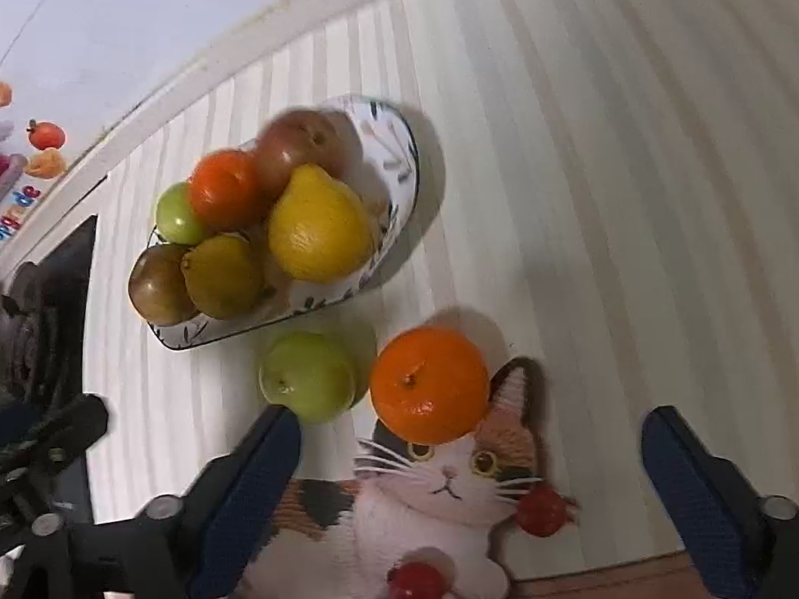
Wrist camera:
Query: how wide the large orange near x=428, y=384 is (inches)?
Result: 2.4 inches
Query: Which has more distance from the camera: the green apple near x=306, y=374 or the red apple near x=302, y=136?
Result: The red apple
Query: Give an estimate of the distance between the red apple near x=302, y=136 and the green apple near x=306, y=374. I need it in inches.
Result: 5.8 inches
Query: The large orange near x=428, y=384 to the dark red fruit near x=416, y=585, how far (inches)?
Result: 4.7 inches
